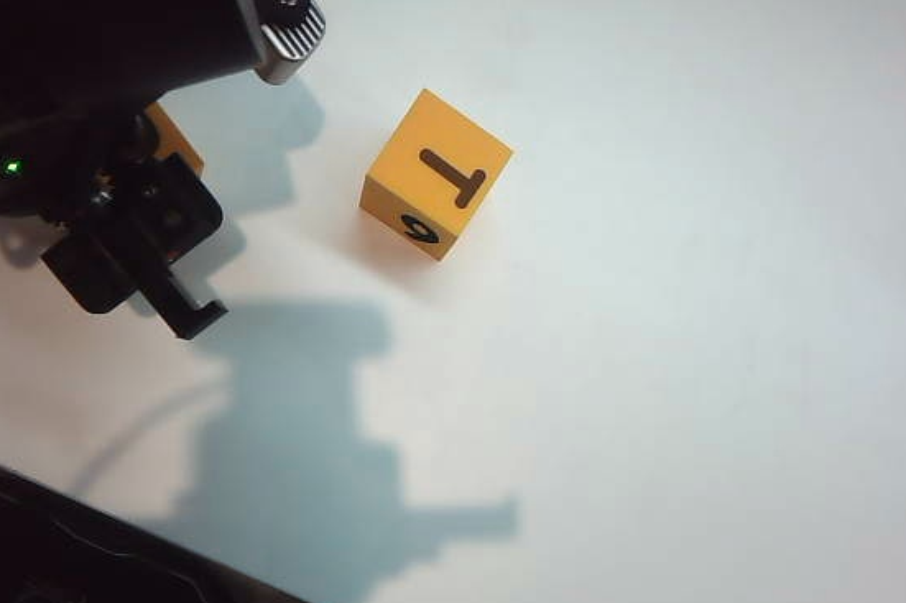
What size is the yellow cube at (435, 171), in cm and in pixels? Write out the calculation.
True span ≈ 6.2 cm
Edge pixels: (397, 229), (469, 121)
Span in pixels = sqrt((469 - 397)^2 + (229 - 121)^2) = 130 px
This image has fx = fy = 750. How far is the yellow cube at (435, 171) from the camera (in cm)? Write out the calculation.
Distance from the camera = focal length * true span / span in pixels = 750 * 6.2 / 130 = 35.8 cm
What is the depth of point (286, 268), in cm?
37.7
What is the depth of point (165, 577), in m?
0.99
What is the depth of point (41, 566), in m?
0.94
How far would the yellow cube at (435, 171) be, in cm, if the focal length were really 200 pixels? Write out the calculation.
Distance from the camera = focal length * true span / span in pixels = 200 * 6.2 / 130 = 9.5 cm
